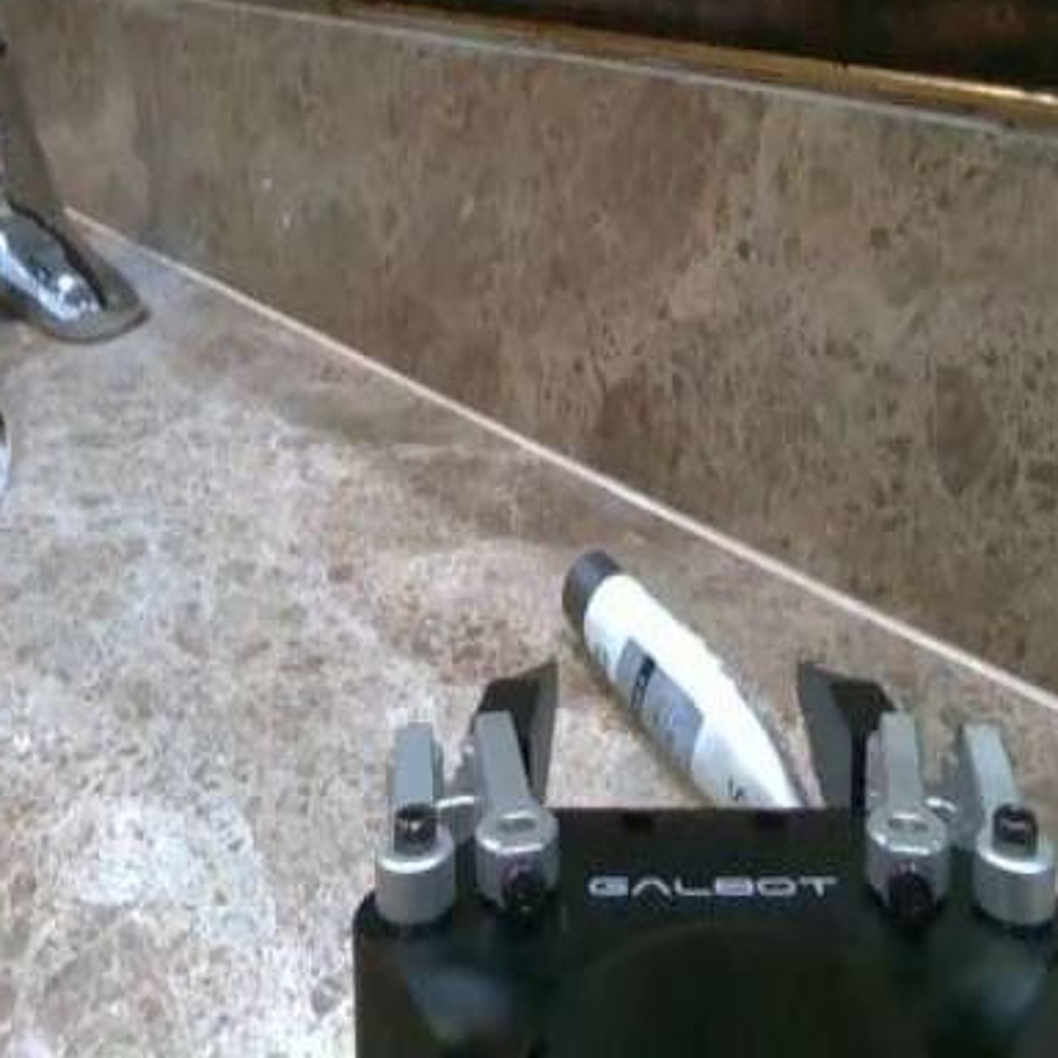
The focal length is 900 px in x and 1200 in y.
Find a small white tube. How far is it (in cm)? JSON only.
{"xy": [662, 668], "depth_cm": 25.0}
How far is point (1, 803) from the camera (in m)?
0.24
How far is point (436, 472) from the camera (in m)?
0.37
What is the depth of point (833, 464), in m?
0.29
